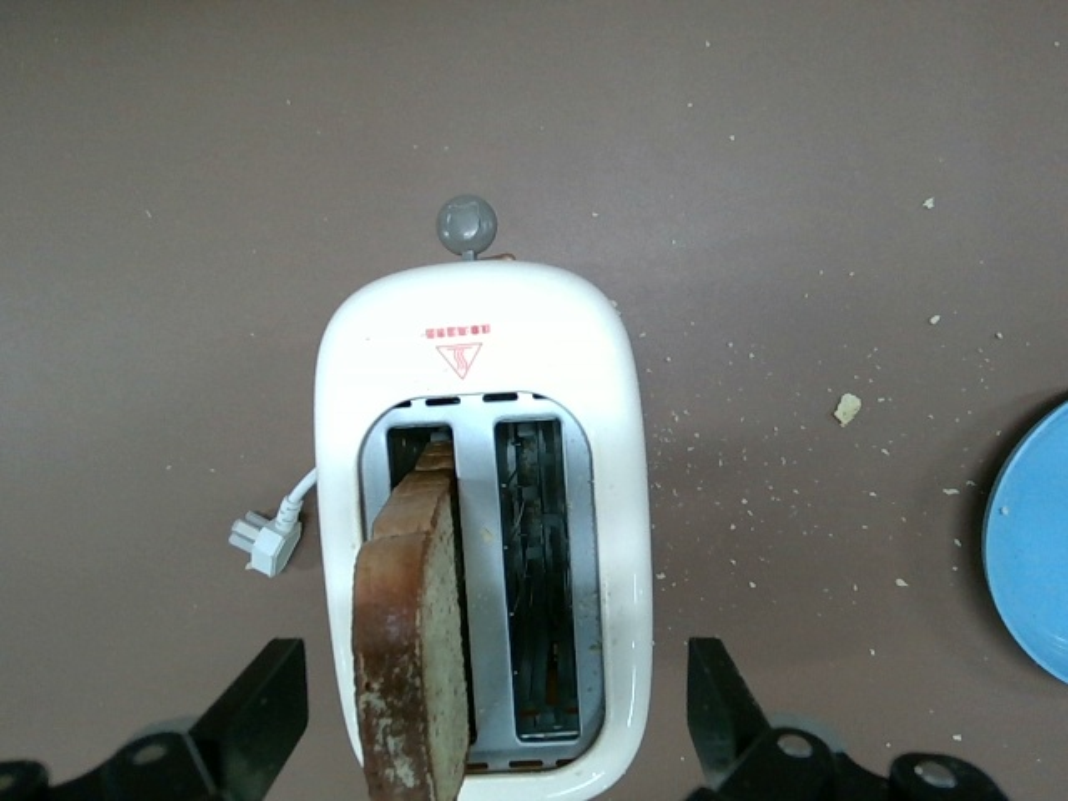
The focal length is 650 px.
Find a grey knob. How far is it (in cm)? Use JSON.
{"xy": [464, 217], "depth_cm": 25.5}
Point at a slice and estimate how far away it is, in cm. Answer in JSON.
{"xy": [406, 616], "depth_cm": 17.9}
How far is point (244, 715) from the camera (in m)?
0.119
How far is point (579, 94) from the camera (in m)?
0.387
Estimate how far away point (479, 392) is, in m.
0.243
